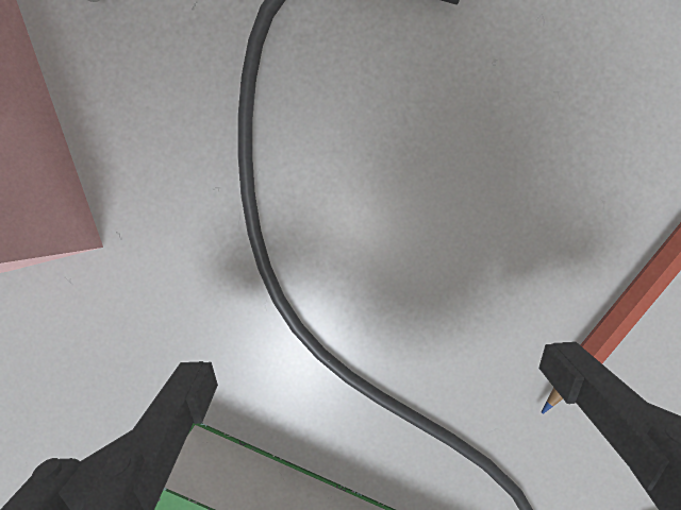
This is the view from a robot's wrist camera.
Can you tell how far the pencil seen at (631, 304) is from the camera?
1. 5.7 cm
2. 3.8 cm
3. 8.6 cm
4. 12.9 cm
4

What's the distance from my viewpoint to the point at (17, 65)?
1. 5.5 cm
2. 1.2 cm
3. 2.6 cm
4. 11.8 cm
4

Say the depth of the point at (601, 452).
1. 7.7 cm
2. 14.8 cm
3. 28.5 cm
2

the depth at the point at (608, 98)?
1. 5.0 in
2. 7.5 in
1

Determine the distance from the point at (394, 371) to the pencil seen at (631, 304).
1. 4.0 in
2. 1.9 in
1

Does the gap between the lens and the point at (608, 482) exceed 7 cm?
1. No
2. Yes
2

